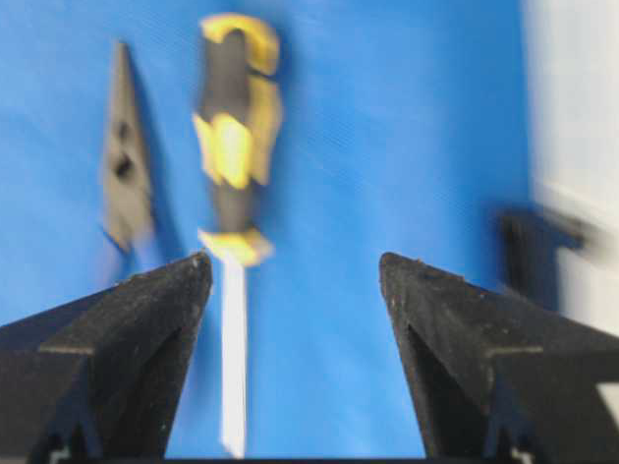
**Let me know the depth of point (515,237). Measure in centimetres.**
about 24.9 centimetres

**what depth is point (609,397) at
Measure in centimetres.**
about 7.8 centimetres

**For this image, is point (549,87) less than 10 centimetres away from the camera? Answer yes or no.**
no

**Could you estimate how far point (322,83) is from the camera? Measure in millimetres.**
about 234 millimetres

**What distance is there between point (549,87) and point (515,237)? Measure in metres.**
about 0.057 metres

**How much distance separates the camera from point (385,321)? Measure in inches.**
about 10.2 inches

